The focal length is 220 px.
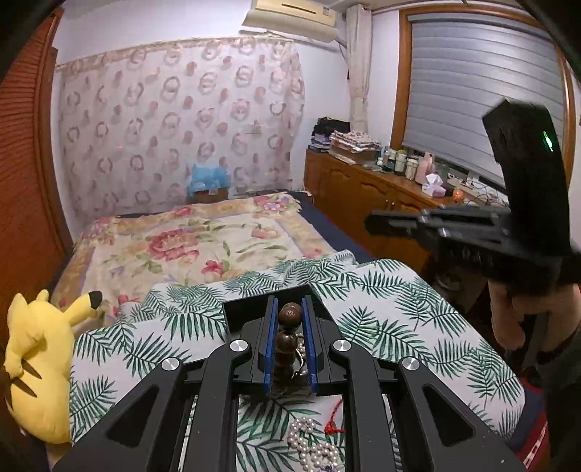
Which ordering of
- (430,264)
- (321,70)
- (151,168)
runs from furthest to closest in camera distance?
(321,70)
(151,168)
(430,264)

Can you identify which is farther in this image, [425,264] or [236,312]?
[425,264]

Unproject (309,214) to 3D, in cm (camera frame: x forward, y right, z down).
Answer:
(132.8, 11.6, -19.7)

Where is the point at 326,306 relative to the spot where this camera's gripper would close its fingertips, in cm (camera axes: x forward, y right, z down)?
(23.1, 6.0, 6.4)

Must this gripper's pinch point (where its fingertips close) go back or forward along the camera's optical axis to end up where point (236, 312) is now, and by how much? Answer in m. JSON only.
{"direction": "forward", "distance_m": 0.154}

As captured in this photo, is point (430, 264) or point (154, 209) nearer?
point (430, 264)

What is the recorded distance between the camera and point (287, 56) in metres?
1.500

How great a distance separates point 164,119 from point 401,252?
6.827 ft

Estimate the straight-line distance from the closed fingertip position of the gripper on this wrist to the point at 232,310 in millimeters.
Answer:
175

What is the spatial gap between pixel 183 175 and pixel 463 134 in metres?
2.301

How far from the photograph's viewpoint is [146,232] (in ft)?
3.375

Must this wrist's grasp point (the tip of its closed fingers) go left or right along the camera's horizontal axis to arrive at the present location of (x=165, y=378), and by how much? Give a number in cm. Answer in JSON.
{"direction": "left", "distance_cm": 4.1}

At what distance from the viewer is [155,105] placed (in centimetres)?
129.3

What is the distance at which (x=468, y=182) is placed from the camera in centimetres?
118.5

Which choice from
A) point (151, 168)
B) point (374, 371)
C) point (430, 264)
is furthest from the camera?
point (151, 168)

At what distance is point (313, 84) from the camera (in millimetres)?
1747

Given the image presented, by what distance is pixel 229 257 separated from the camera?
3.016 ft

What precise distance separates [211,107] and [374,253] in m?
1.792

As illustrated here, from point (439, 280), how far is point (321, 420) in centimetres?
148.5

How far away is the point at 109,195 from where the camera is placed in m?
1.461

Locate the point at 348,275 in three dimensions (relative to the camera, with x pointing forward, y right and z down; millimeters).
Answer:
(428, 114, 56)

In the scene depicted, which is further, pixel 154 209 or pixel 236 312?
pixel 154 209

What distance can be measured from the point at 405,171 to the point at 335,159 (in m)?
0.603

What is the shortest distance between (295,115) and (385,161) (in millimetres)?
938

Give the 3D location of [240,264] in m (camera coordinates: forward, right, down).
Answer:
(0.885, -0.202, 0.069)

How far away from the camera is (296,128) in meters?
1.940

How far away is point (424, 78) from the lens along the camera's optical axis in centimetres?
117.4
